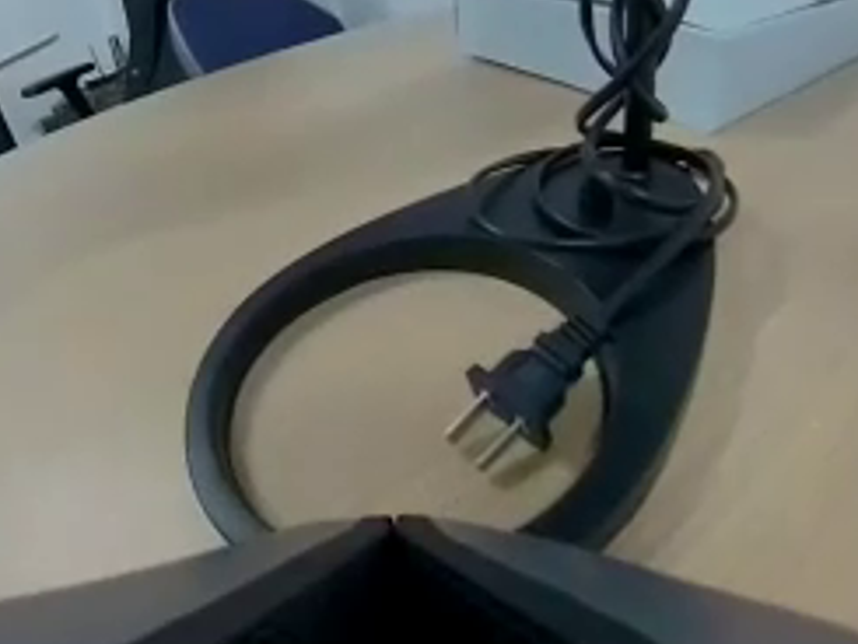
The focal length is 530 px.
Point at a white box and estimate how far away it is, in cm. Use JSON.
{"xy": [747, 43], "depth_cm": 24.5}
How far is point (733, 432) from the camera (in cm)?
13.2
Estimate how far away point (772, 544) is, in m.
0.105
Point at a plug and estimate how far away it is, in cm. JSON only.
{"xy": [530, 386], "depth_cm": 13.8}
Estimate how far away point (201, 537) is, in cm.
13.4
